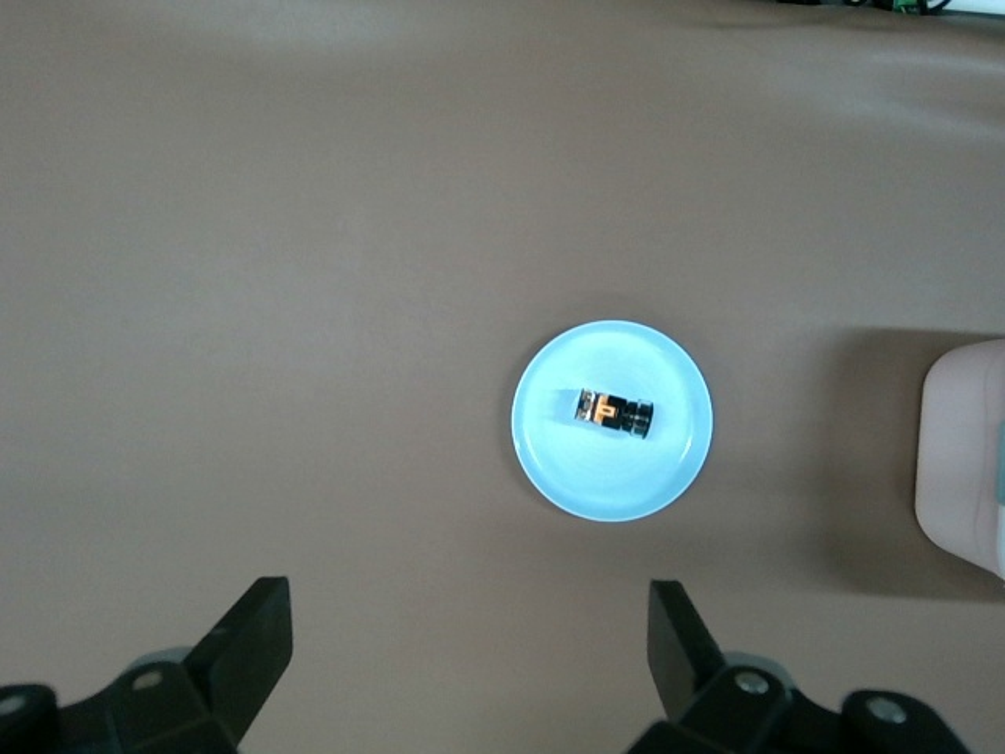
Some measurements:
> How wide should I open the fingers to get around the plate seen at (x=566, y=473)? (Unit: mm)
Around 188 mm across.
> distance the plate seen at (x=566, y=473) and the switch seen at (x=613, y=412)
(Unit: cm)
approx 7.7 cm
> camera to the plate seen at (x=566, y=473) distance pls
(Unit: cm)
57.5 cm, roughly.
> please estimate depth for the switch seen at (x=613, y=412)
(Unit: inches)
21.4 in or so.
